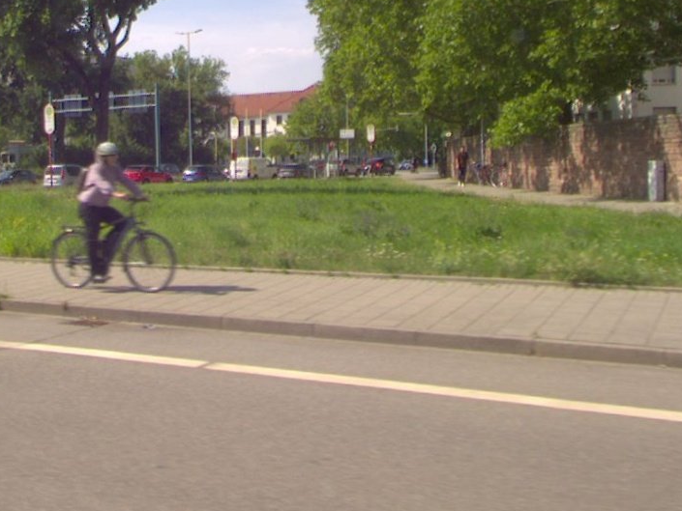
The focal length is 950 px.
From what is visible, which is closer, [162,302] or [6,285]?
[162,302]

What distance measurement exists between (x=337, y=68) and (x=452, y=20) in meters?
18.4

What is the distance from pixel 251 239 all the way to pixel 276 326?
740 centimetres

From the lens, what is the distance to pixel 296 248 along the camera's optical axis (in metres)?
14.2

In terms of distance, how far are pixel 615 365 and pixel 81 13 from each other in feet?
93.9

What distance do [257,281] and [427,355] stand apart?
391 centimetres

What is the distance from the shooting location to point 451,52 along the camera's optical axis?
31.5 m

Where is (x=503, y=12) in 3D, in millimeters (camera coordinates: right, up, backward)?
(5014, 7453, -31126)

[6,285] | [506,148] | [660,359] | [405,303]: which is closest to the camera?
[660,359]

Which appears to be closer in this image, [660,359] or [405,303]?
[660,359]

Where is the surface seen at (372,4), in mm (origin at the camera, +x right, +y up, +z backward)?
(1283, 10352, -41073)

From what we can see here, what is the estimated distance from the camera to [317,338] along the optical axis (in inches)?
364

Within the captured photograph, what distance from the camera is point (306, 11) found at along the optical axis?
4649cm

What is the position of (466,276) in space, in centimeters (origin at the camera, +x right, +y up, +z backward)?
(143, -23, -1185)

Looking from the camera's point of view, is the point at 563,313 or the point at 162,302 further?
the point at 162,302

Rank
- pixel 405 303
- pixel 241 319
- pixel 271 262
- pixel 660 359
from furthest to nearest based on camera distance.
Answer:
pixel 271 262 → pixel 405 303 → pixel 241 319 → pixel 660 359

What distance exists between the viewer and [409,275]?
12.1 meters

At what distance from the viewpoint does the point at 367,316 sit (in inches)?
383

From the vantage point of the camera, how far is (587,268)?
443 inches

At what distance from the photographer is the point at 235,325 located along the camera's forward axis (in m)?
9.60

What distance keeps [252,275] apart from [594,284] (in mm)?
4063

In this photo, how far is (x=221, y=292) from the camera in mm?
11187

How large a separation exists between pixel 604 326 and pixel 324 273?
160 inches
